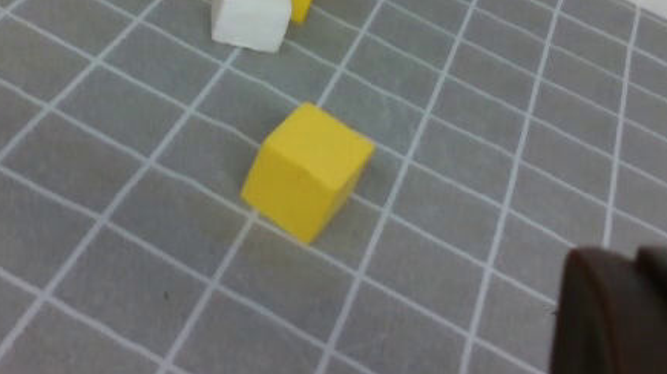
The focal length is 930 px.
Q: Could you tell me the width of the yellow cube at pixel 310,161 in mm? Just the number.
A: 39
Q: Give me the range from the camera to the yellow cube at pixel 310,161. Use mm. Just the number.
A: 361
